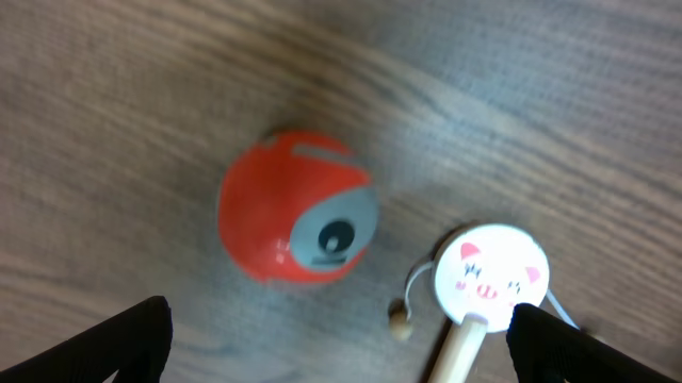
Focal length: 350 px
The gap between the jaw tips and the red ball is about 3.4 cm.
